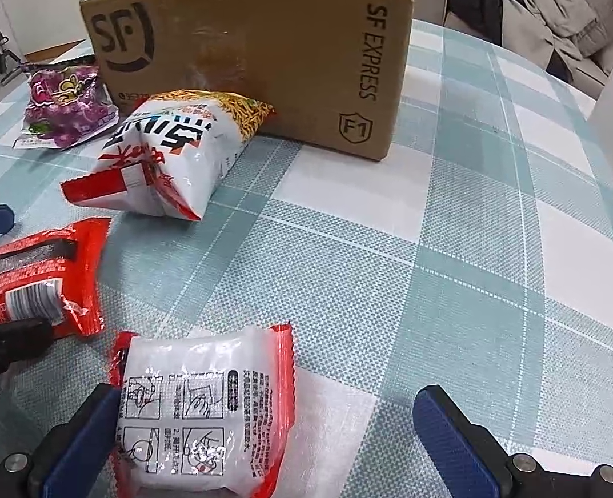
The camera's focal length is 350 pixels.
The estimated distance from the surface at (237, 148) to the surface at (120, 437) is 5.4 inches.
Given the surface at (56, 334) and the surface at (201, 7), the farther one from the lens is the surface at (201, 7).
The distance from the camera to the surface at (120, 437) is 3.2 inches.
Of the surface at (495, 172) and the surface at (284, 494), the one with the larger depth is the surface at (495, 172).
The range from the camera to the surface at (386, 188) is 7.2 inches.
